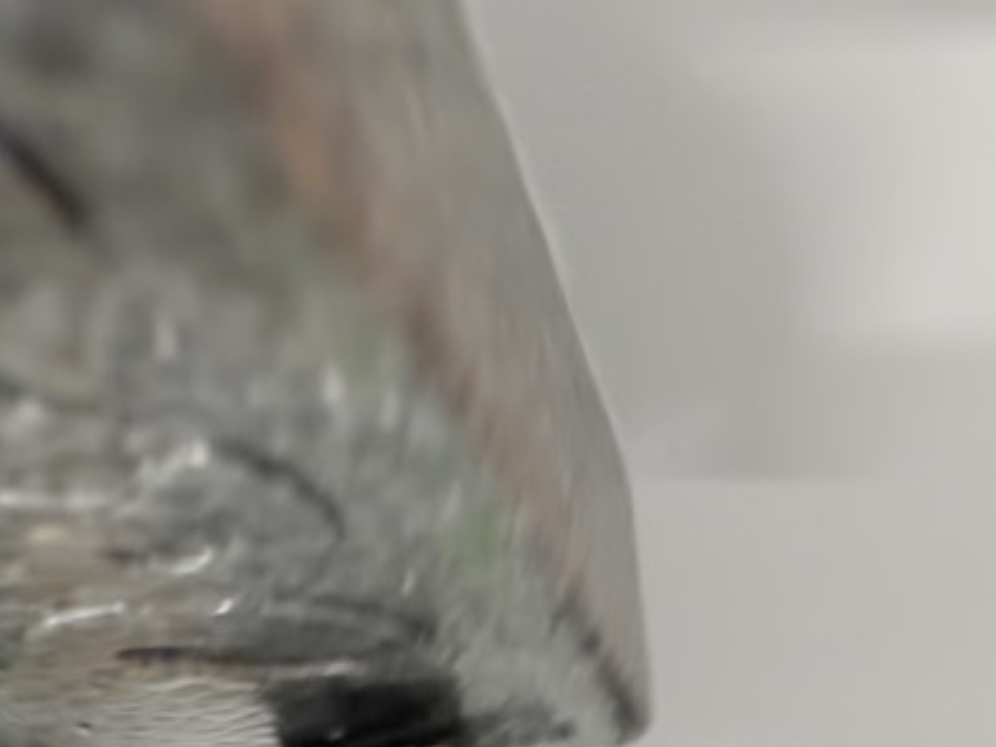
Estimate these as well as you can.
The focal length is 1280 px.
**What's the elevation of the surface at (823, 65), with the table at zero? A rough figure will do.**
About 0 cm

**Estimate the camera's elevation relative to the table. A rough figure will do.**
About 12 cm

